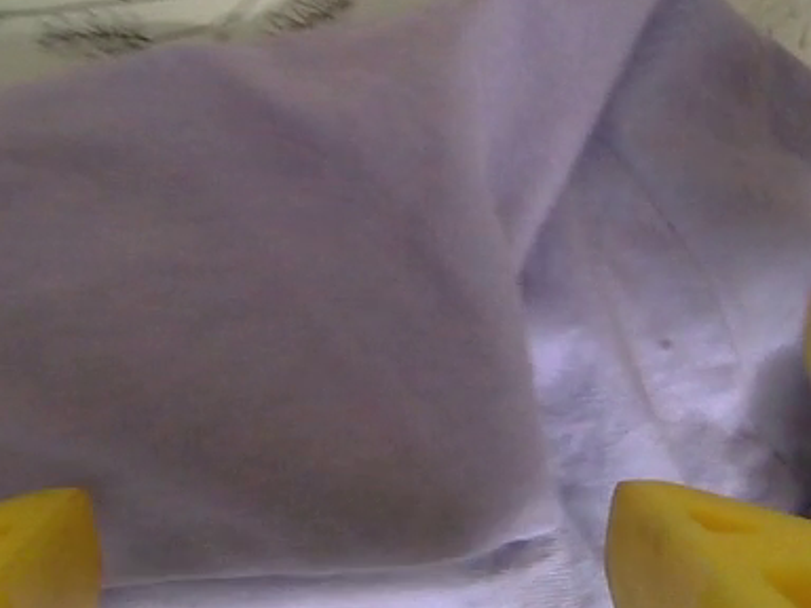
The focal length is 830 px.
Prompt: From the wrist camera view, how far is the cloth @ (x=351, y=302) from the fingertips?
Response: Estimated at 39 mm.

